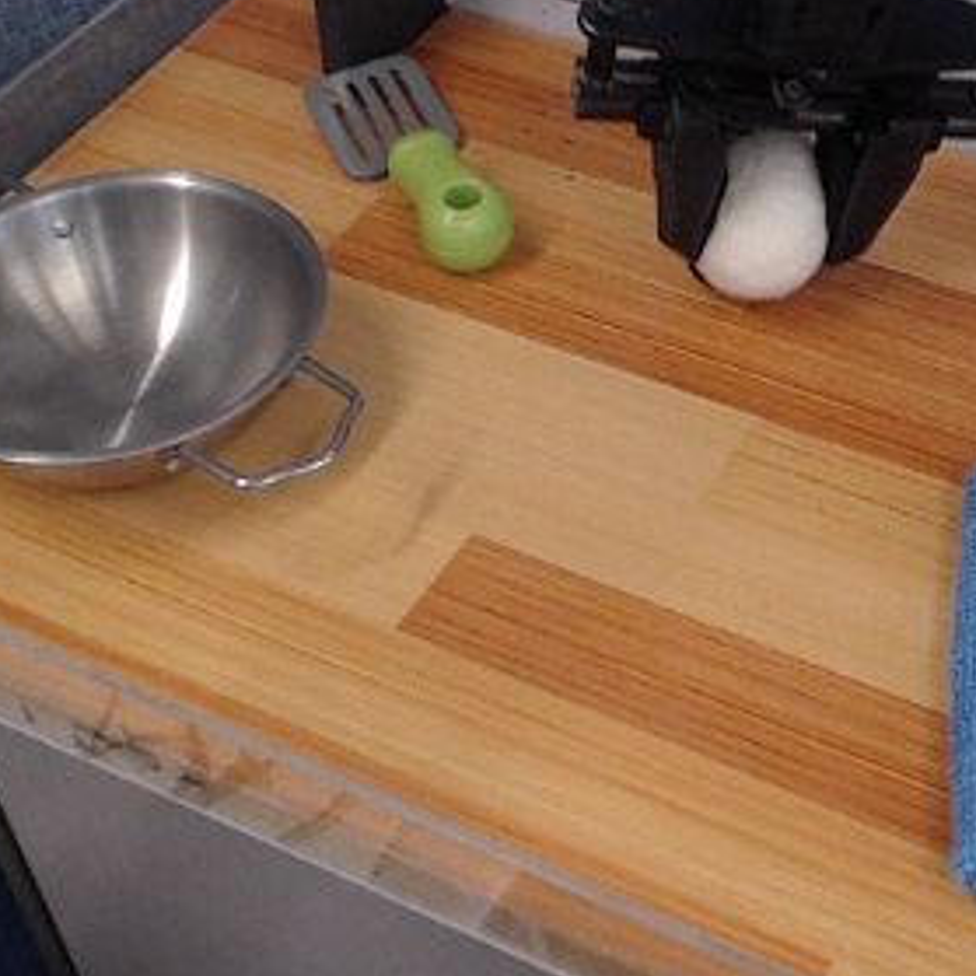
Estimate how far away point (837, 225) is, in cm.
50.3
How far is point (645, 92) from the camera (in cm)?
46.3
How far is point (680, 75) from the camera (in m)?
0.458
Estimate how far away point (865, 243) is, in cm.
50.2
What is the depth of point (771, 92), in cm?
47.0
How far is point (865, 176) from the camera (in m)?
0.480
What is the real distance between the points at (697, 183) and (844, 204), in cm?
4.1
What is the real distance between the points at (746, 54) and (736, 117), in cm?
2.5
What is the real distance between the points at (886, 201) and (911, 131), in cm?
2.4
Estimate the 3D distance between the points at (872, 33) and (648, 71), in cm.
5.2
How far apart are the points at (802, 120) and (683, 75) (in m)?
0.032
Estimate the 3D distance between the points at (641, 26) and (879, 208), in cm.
7.6
